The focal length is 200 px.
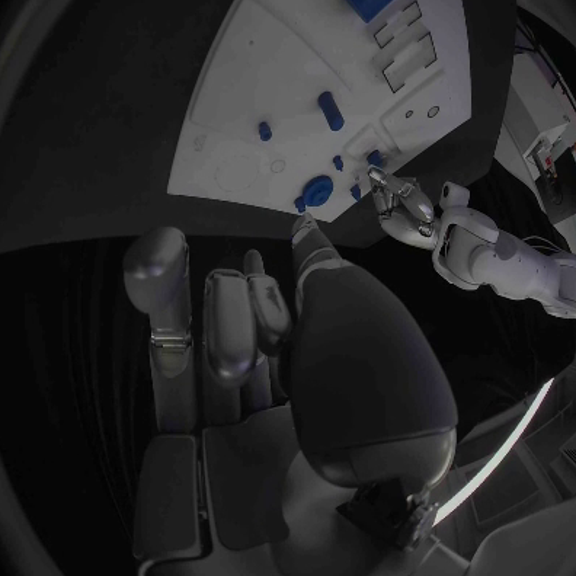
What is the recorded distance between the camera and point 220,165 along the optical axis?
233 mm

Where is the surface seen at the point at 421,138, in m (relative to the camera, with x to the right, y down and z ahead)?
(0.238, -0.220, 0.265)

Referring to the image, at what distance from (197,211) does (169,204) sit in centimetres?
5.1

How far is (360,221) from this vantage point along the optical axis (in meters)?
0.573

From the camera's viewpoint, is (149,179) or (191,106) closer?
(191,106)

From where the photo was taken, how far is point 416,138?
0.264 meters

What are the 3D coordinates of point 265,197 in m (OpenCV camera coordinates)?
(-0.040, -0.127, 0.328)

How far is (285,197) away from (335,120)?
0.190 meters

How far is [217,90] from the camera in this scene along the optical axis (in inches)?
5.44

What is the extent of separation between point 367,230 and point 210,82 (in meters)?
0.639

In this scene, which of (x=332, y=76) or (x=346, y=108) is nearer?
(x=332, y=76)

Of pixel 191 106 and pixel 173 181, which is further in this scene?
pixel 173 181

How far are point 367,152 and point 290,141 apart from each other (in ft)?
0.470

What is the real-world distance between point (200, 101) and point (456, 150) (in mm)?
517

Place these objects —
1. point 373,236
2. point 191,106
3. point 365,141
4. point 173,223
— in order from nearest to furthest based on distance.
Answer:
1. point 191,106
2. point 365,141
3. point 173,223
4. point 373,236

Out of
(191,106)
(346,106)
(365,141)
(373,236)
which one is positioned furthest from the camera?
(373,236)

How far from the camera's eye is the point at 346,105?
0.199 m

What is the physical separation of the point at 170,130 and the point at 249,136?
90 millimetres

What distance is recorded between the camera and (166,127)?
0.163 meters

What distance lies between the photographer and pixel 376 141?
25.8 centimetres

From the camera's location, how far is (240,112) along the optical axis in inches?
6.55

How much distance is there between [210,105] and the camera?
0.484 ft

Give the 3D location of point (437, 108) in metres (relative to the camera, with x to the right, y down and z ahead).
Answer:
(0.227, -0.226, 0.198)
